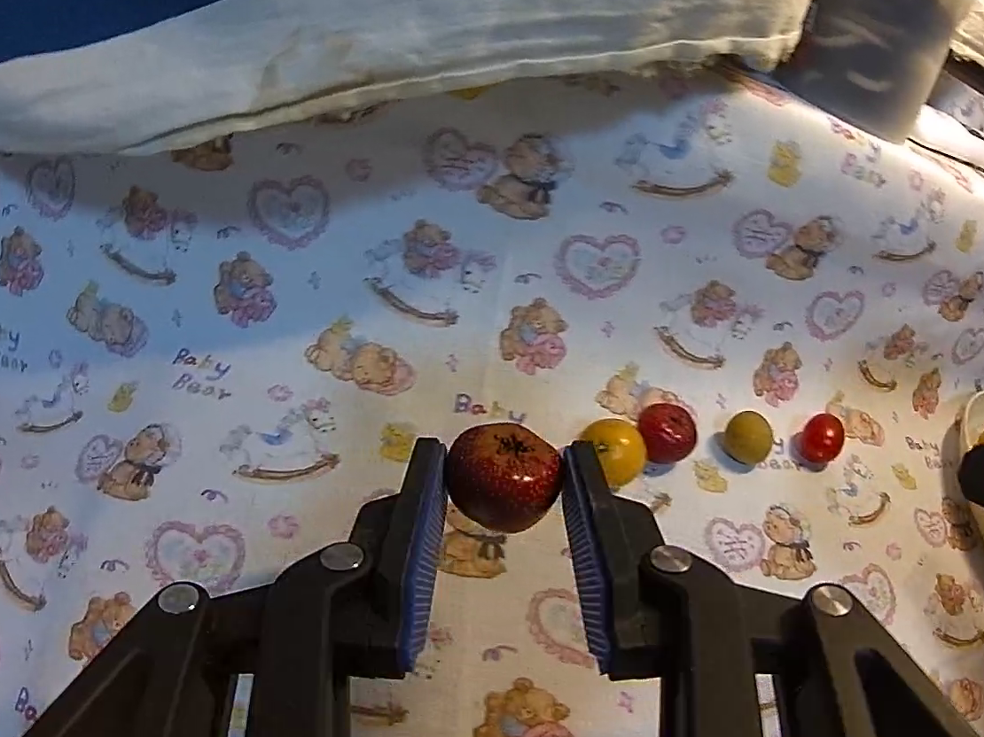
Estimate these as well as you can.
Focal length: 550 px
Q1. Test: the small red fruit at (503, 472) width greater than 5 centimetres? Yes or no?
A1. no

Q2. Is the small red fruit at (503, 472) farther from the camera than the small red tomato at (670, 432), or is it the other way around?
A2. the small red tomato

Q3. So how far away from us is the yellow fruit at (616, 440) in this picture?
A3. 19 centimetres

